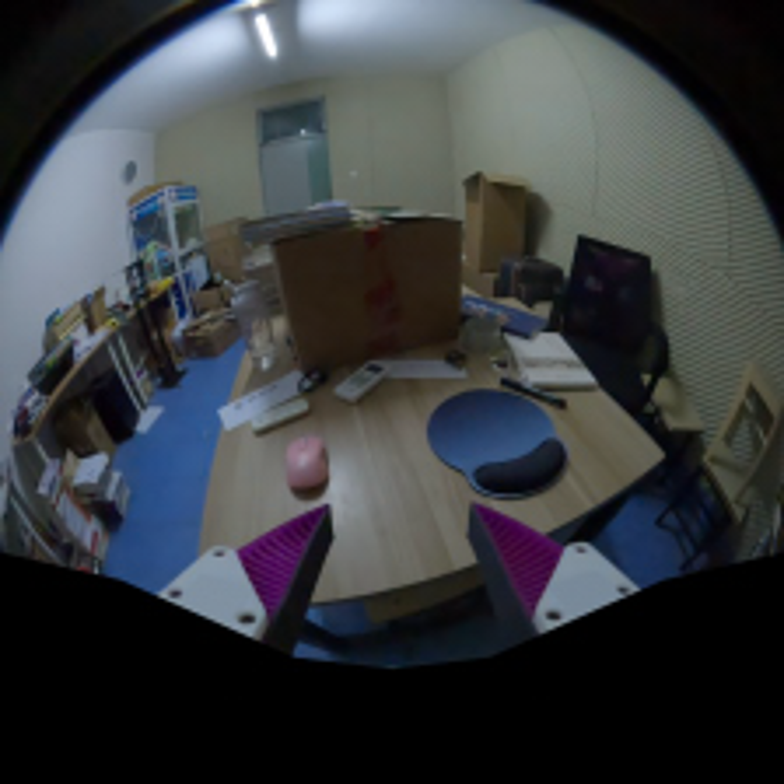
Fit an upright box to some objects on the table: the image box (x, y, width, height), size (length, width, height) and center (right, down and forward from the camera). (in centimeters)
1. pink computer mouse: [287, 438, 42, 52]; [8.3, 5.7, 3.3]; [-12.9, 11.1, 45.0] cm
2. blue mouse pad: [427, 388, 140, 109]; [23.2, 21.6, 2.2]; [18.3, 6.8, 48.0] cm

